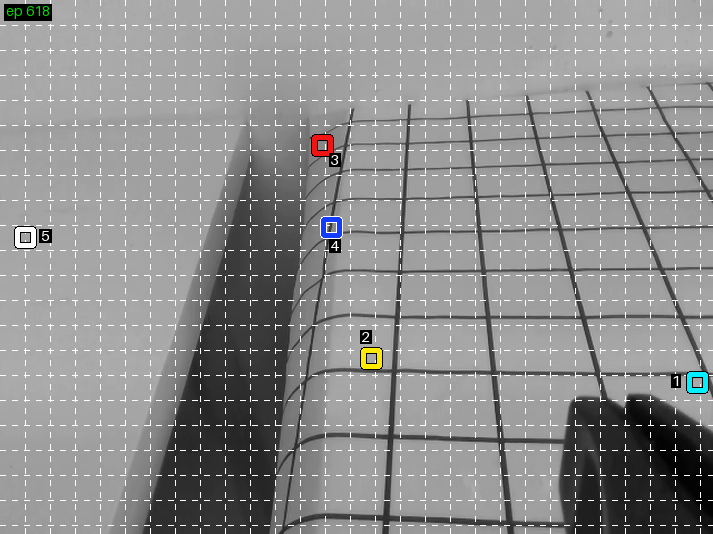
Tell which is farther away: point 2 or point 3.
point 3
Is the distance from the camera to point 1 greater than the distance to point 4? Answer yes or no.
no
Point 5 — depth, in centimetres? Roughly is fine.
45
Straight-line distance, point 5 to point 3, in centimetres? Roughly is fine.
21
